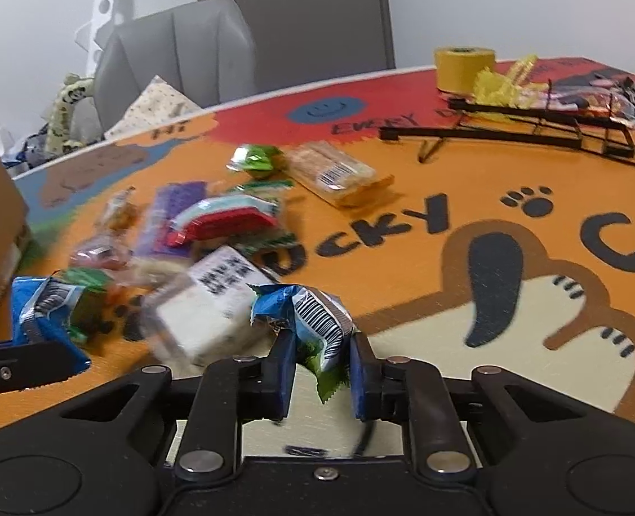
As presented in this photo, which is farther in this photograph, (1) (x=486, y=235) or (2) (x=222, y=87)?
(2) (x=222, y=87)

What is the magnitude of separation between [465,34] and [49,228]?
127.7 cm

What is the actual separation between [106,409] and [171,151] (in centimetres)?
44.7

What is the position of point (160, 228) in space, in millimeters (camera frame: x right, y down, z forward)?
(-107, -20, 275)

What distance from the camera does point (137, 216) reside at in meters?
0.360

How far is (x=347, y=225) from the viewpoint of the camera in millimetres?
293

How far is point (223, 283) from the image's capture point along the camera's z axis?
0.221m

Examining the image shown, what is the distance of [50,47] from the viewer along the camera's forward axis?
5.078 ft

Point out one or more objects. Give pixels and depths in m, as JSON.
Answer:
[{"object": "crumpled blue-and-green wrapper", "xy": [314, 325], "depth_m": 0.136}]

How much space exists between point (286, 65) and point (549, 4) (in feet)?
4.546

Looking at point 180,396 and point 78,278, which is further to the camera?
point 78,278

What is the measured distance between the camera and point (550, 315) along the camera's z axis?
20.0cm

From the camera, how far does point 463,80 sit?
1.508 feet

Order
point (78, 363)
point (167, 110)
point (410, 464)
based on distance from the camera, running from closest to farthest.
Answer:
point (410, 464)
point (78, 363)
point (167, 110)

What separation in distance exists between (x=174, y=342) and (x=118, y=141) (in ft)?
1.540

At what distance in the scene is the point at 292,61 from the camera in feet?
6.127

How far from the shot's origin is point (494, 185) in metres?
0.305

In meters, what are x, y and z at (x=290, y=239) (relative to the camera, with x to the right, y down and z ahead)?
(-0.018, -0.012, 0.278)
